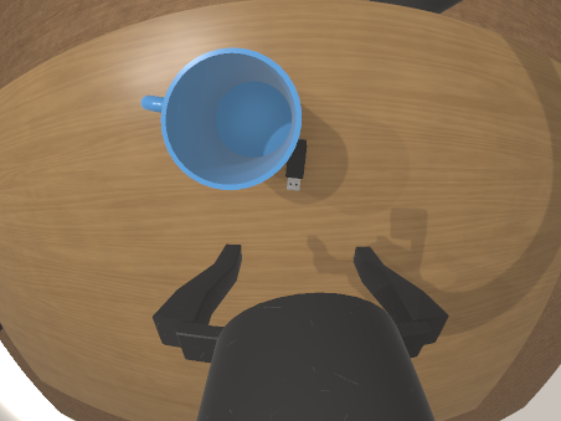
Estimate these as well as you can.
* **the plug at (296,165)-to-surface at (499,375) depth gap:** 16 centimetres
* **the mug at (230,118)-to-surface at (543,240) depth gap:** 4 centimetres
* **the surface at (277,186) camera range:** 25 centimetres
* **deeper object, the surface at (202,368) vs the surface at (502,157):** the surface at (202,368)
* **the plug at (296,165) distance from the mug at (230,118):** 7 centimetres
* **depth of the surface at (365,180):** 25 centimetres
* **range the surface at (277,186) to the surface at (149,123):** 15 centimetres
